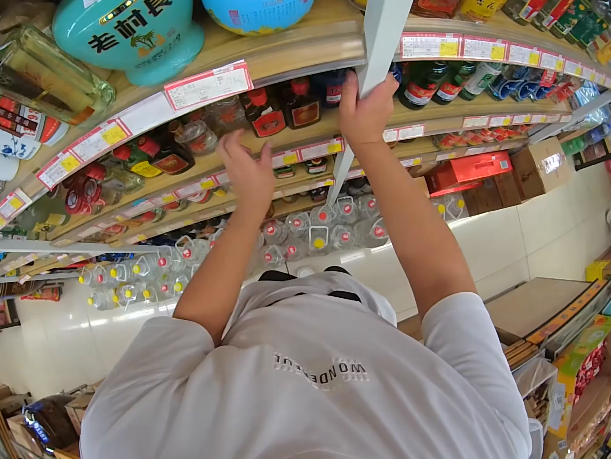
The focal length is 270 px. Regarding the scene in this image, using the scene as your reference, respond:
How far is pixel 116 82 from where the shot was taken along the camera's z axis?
24.0 centimetres

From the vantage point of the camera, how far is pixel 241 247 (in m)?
0.43

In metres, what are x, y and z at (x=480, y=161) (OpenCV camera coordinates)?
(0.731, -0.288, 0.935)

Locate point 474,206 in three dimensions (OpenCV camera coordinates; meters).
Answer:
(1.040, -0.150, 1.432)

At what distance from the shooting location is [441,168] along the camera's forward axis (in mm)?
1066

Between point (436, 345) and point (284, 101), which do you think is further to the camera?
point (284, 101)

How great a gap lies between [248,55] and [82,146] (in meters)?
0.23

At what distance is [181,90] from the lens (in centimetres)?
24.2

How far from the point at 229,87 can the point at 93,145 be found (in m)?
0.19

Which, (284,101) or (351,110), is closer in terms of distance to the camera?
(351,110)

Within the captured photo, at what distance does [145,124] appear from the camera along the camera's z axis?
25.8 cm

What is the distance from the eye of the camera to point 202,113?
51.1 centimetres

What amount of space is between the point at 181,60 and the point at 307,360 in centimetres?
36.1

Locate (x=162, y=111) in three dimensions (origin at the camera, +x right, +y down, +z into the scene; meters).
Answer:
(-0.157, -0.136, 0.254)

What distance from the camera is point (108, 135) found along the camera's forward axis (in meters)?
0.25

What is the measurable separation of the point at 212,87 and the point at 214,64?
26mm

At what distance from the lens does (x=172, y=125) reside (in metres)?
0.41

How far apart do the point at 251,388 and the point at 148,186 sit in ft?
1.68

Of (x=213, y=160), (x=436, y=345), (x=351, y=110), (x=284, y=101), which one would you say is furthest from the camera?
(x=213, y=160)

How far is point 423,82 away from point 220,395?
0.57m

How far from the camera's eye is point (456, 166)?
92.8cm

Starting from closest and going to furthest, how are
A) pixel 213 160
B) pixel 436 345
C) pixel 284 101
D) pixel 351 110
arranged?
1. pixel 436 345
2. pixel 351 110
3. pixel 284 101
4. pixel 213 160
